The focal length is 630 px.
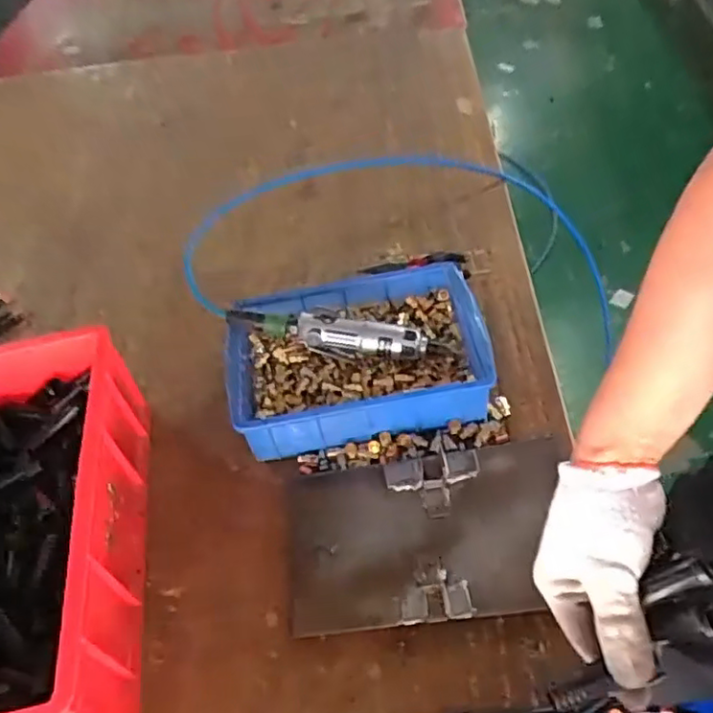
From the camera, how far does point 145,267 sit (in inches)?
38.61

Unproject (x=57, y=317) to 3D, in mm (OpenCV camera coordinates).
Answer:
(-431, -56, 913)

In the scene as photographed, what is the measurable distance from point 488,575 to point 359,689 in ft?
0.51

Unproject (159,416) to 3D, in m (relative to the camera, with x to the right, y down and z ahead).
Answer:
(-0.250, 0.076, 0.802)

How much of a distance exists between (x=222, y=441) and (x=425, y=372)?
26.0cm

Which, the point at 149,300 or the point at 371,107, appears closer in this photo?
the point at 149,300

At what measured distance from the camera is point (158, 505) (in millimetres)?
714

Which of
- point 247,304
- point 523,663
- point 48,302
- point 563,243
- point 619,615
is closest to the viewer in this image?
point 619,615

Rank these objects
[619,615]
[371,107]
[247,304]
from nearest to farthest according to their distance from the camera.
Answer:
[619,615], [247,304], [371,107]

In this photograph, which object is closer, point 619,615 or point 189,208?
point 619,615

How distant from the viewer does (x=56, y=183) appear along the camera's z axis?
1399 mm

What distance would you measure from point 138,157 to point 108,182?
0.345 ft

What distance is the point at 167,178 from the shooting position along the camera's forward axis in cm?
134.3

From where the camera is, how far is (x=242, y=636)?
0.61 metres

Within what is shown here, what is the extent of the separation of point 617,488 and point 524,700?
246 millimetres

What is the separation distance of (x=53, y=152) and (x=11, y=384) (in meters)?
0.83

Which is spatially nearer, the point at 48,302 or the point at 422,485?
the point at 422,485

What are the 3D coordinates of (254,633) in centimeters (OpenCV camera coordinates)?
(-9.8, 26.7, 60.9)

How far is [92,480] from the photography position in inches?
24.69

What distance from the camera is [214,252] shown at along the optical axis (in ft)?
3.40

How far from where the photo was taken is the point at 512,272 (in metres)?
0.89

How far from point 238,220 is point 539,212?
1085 mm

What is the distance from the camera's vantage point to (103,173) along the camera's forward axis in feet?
4.52
